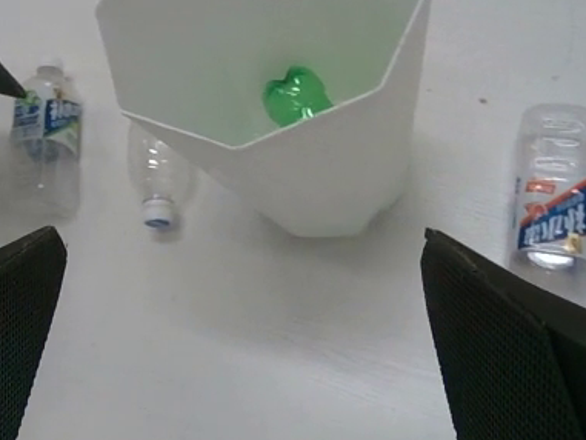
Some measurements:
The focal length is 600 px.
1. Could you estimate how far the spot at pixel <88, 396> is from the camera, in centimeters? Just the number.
61.1
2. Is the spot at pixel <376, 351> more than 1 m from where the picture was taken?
no
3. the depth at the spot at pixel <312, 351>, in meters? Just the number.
0.574
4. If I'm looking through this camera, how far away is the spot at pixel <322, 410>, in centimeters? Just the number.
55.6
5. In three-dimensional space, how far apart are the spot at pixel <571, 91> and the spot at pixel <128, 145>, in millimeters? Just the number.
467
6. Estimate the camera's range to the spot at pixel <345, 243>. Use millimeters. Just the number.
601
